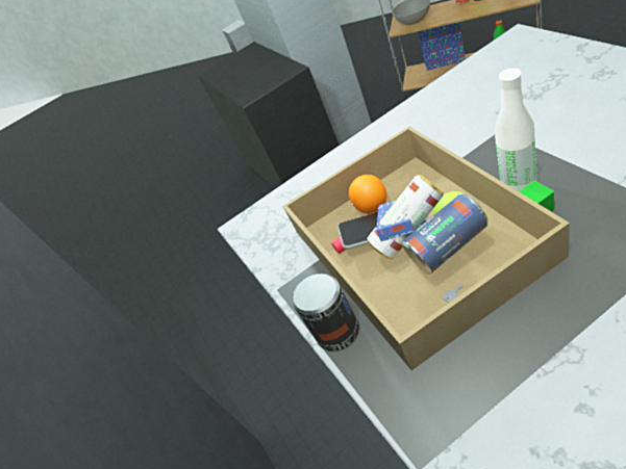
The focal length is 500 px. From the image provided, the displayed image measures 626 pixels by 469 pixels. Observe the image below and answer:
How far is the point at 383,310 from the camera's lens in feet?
2.61

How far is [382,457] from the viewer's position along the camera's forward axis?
139.1 cm

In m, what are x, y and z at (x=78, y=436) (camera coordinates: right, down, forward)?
(-0.256, 0.221, 0.559)

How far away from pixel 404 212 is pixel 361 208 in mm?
178

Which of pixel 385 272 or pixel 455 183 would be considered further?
pixel 455 183

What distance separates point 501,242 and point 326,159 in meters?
0.48

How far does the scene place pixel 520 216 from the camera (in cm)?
79.1

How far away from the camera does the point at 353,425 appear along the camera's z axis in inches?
58.58

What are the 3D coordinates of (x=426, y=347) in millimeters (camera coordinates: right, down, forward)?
(160, 160, 693)

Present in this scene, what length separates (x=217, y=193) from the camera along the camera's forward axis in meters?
2.63

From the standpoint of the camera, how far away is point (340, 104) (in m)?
2.43

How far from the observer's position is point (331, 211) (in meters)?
1.01

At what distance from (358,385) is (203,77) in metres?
1.95

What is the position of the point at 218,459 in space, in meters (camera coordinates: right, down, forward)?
(-0.188, 0.447, 0.995)

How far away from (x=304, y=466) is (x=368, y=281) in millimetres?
865

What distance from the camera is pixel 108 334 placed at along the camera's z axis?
0.92 m

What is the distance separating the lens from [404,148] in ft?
3.31

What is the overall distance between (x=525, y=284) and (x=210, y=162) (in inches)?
93.55

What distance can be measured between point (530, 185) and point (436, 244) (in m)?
0.22

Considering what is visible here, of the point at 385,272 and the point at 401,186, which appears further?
the point at 401,186
